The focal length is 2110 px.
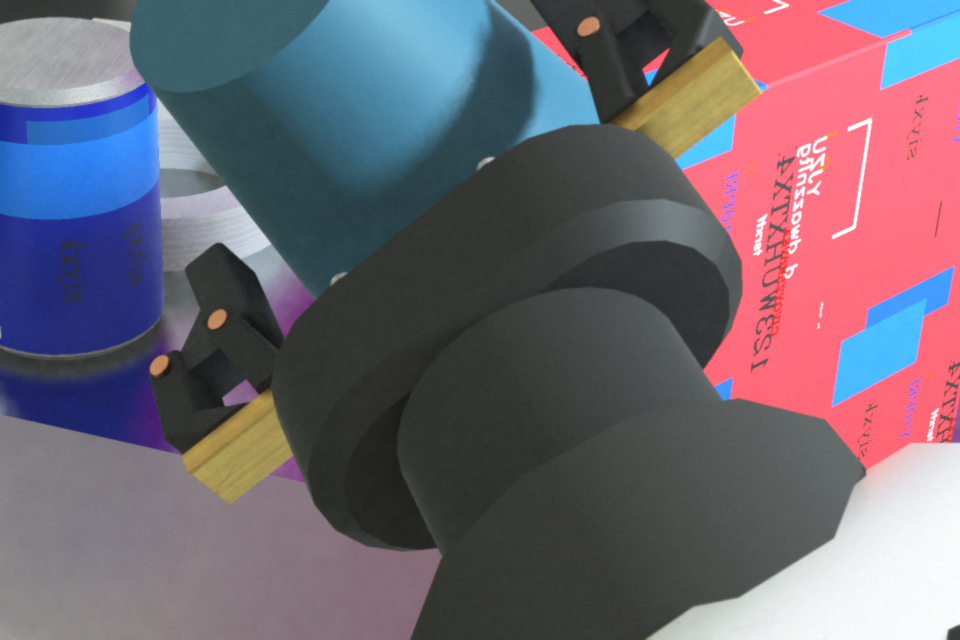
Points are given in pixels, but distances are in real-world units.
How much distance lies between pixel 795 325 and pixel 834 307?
0.016 metres

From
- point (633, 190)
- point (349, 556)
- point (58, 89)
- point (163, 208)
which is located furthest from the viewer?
point (163, 208)

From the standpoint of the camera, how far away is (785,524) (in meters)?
0.293

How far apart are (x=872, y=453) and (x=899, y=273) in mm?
61

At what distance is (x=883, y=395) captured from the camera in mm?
604

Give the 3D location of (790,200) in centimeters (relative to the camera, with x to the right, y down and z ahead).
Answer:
(7.8, -3.0, 53.0)

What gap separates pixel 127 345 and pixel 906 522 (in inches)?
21.35

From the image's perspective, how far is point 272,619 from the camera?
0.657m

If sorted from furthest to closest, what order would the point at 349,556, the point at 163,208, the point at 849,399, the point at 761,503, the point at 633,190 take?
the point at 163,208, the point at 349,556, the point at 849,399, the point at 633,190, the point at 761,503

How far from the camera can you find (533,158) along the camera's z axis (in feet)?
1.202

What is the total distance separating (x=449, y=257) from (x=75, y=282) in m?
0.427

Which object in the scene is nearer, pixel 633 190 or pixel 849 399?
pixel 633 190

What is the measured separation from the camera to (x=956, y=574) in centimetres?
27.5

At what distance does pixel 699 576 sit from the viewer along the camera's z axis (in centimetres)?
28.5

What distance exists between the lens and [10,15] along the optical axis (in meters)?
3.396

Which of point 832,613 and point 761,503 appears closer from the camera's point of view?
point 832,613

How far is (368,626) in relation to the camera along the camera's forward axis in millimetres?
657

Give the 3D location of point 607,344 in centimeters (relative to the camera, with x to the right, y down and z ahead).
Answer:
(2.1, 0.4, 34.1)

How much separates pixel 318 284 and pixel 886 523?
17.6 centimetres

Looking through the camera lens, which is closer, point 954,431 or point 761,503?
point 761,503

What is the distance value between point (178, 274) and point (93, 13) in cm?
266.5

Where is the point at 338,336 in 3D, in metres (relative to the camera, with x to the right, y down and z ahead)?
(-0.025, 0.003, 0.368)

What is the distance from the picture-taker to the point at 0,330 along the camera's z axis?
2.560 feet
